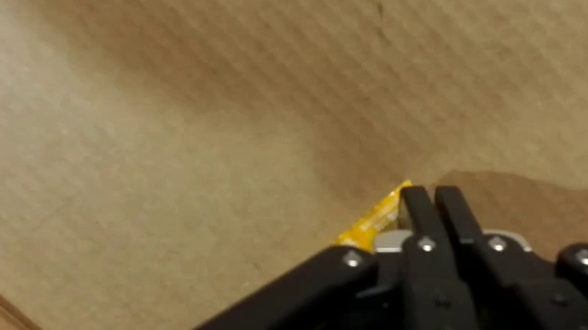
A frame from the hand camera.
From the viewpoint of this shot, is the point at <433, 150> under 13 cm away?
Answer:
no
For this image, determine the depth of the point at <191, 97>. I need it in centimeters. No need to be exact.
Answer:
20 cm, roughly.
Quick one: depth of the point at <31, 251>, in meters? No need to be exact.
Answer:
The camera is 0.23 m from the point at <31, 251>.
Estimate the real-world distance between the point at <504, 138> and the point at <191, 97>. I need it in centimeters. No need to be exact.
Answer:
Around 12 cm, point to point.
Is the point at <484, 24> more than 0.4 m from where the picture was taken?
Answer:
no
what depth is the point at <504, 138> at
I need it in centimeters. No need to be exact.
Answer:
Maybe 19 cm.
